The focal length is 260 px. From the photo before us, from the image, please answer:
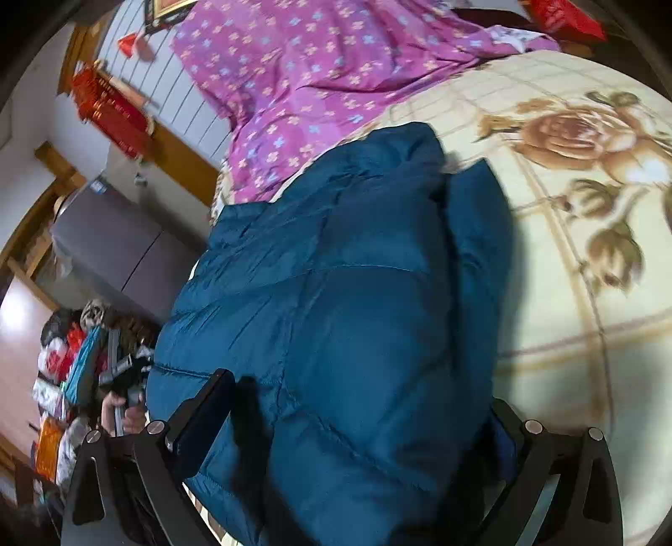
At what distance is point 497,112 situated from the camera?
0.203 metres

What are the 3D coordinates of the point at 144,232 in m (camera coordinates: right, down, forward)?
(-1.260, -0.431, 1.309)

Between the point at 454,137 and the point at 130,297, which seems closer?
the point at 454,137

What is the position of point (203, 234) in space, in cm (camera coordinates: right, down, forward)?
(-104.0, -49.0, 177.1)

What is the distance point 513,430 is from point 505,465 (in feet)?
0.041

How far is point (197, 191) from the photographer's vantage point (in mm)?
1414

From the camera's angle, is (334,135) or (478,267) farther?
(334,135)

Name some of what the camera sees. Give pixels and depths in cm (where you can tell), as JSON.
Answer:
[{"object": "grey cabinet", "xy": [113, 244]}, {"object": "purple flowered quilt", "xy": [294, 84], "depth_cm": 73.5}]

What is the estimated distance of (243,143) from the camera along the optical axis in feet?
2.621

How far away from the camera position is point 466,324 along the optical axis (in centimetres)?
8.7

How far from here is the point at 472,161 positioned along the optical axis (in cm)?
18.9

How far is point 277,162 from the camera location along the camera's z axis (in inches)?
29.73

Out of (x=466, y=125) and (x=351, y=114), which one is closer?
(x=466, y=125)

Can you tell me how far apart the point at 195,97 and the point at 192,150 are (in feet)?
1.130

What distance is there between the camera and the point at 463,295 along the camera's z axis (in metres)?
0.092

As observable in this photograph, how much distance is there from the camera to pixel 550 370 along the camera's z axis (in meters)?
0.079

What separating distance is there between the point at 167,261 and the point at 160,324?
1.361 ft
